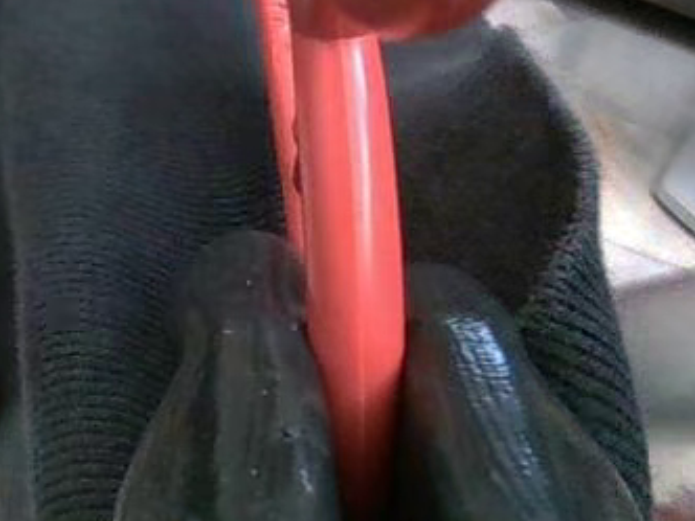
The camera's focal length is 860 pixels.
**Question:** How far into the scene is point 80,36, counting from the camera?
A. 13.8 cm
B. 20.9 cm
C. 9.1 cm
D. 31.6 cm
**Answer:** A.

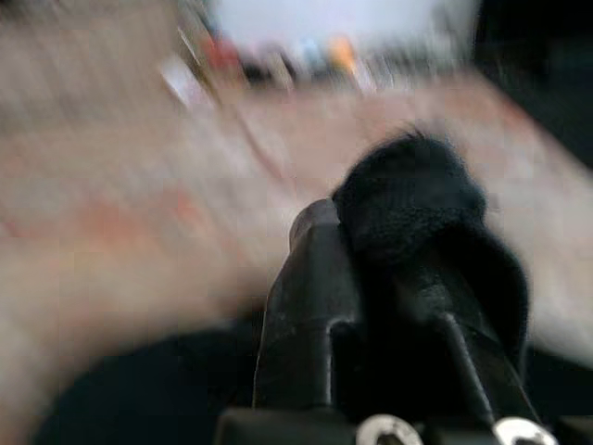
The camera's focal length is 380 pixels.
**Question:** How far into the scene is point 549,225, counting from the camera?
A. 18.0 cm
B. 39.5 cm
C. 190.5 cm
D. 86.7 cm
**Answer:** B.

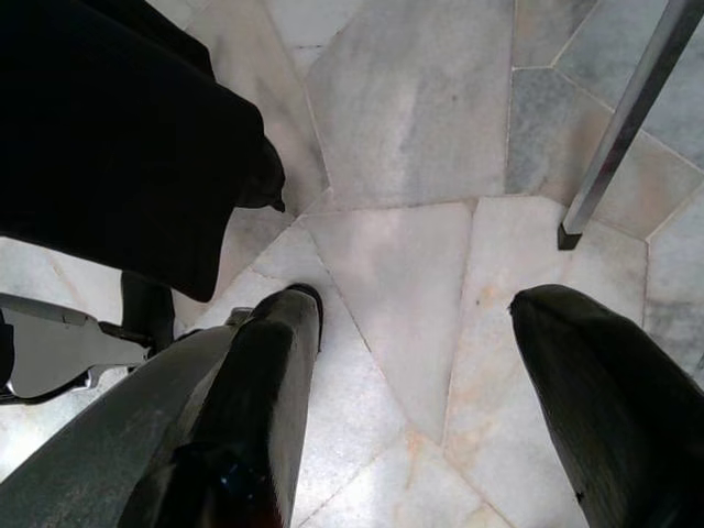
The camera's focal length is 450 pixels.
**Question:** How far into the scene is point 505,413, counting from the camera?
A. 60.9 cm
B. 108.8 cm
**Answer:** A.

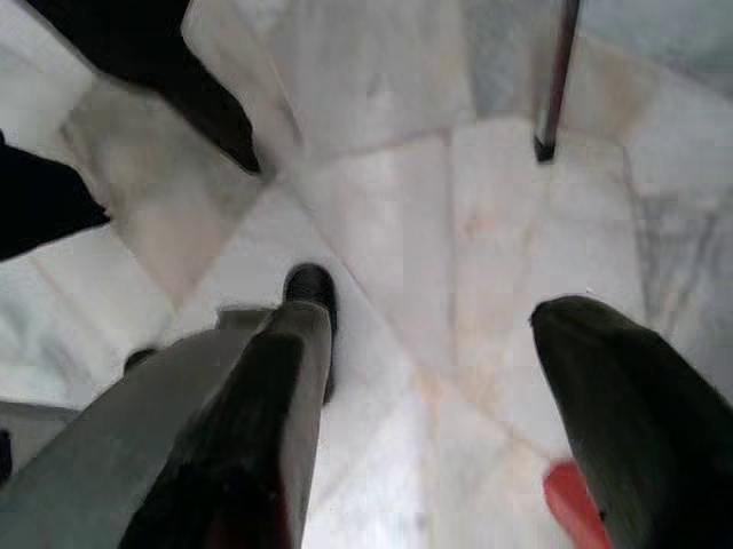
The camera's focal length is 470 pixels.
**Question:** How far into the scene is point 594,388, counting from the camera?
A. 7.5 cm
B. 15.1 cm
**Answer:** A.

